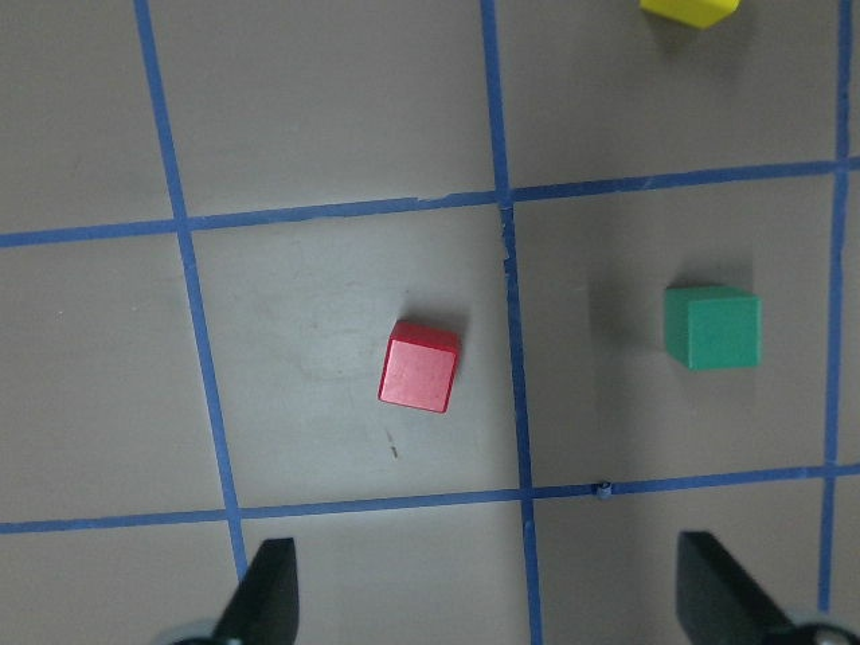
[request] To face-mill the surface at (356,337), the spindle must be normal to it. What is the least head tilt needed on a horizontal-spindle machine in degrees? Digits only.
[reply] 90
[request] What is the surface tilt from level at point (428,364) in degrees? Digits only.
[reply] 3
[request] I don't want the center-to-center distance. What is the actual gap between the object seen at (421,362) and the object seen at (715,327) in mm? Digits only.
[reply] 152
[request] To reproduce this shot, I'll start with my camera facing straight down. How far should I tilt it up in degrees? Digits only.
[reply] 12
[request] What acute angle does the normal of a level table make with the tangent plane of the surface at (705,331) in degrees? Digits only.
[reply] 89
